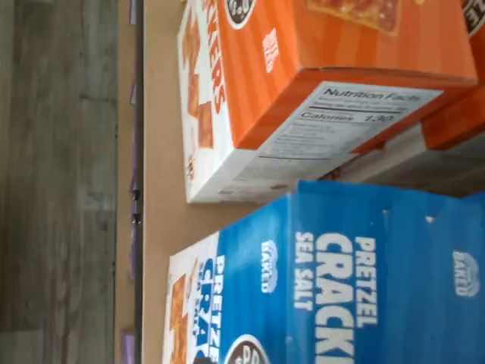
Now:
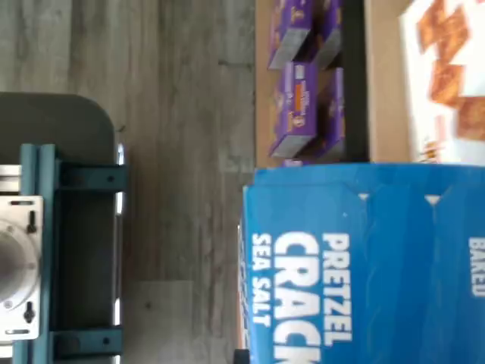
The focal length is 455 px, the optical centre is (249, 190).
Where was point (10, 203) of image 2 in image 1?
out of view
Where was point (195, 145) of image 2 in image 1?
[50, 181]
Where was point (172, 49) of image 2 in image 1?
[27, 82]
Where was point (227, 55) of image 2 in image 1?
[89, 90]
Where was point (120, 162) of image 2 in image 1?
out of view
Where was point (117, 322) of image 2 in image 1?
out of view
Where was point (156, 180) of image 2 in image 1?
[3, 219]
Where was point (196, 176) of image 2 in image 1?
[51, 214]
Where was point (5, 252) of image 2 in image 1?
out of view
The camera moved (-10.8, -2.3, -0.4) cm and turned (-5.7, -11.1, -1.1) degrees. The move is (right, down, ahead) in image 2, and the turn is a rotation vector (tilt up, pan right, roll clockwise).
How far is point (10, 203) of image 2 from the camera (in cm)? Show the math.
Same point in image 1: out of view, so can't triangulate
Estimated depth ≈ 62.2 cm
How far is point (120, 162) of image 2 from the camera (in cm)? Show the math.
Same point in image 1: out of view, so can't triangulate
Estimated depth ≈ 74.3 cm
